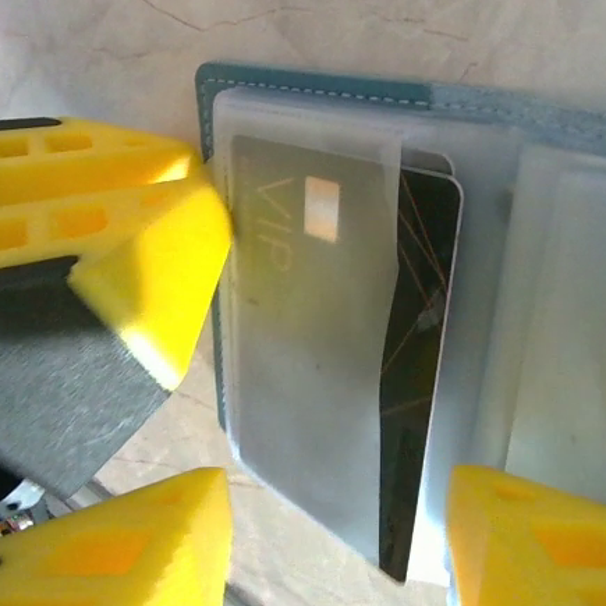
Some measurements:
Query: If the black card at [421, 371] started tipping sideways toward the pale grey card at [307, 329], which side of the black card at [421, 371], right or left as the camera sees it, would need a brace?
Result: left
Query: Poking the black card at [421, 371] so it moves away from the image's vertical centre line: right or left side?
Result: left
